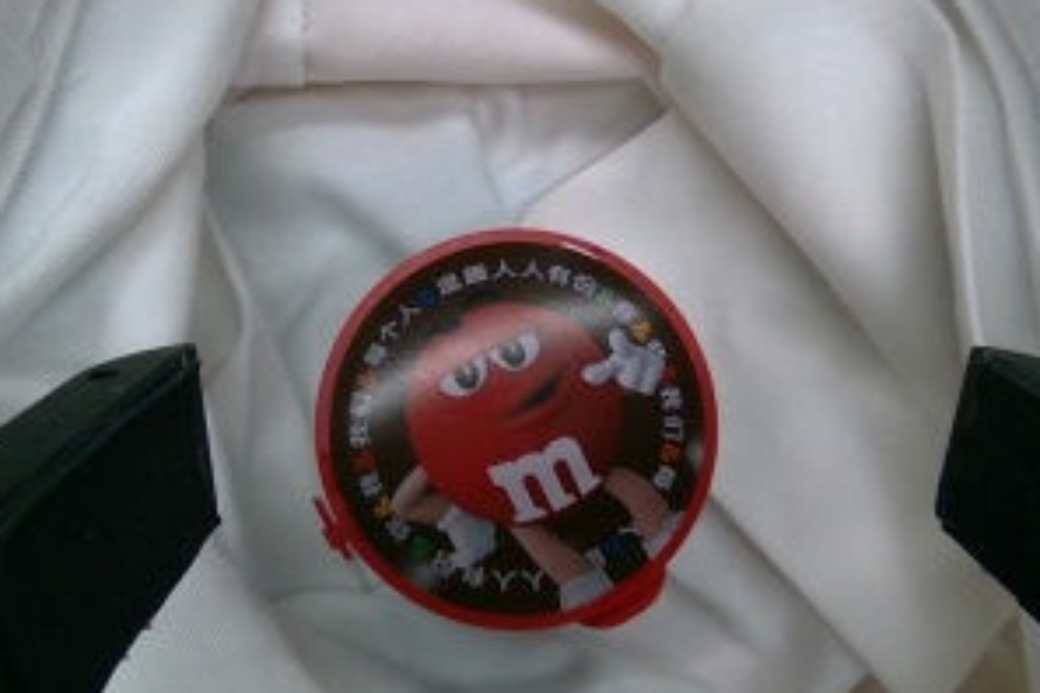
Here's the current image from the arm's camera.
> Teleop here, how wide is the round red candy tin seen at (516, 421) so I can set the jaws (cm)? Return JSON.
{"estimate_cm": 6.2}
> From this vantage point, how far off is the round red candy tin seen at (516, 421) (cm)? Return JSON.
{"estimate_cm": 11.9}
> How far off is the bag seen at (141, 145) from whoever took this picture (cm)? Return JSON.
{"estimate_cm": 15.4}
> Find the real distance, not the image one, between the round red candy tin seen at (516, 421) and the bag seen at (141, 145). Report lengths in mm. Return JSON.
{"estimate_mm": 100}
